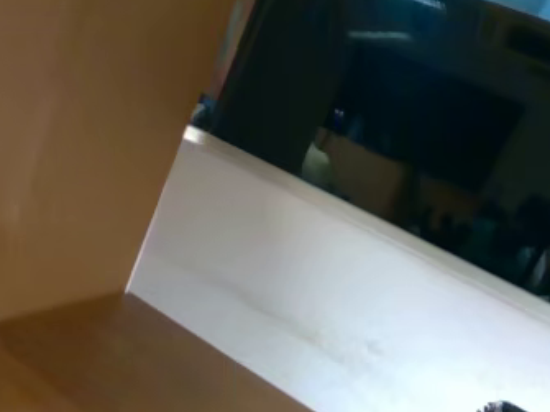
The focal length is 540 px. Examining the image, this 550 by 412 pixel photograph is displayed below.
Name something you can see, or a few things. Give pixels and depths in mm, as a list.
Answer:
- pale wall [401, 352]: 982 mm

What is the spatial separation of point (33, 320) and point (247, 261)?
0.418m

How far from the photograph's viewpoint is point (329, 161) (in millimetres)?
1111

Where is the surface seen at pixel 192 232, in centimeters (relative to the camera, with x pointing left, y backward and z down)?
(17.4, -111.2, 5.6)

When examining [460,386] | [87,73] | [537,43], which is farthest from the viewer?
[537,43]

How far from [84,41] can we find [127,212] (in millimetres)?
382

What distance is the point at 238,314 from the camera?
1.076m

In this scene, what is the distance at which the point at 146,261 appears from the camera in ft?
3.742

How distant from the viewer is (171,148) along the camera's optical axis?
1096 millimetres

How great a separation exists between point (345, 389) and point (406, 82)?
1.992 feet

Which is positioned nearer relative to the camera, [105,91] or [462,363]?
[105,91]

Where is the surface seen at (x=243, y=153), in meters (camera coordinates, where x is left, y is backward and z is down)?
(0.066, -1.109, -0.107)

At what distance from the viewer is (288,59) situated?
1145 mm

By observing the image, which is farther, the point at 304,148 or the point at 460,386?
the point at 304,148

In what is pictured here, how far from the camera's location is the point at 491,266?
1.013 metres

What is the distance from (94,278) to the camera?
1.014 m

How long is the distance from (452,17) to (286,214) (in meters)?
0.487

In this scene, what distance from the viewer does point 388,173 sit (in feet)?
3.540
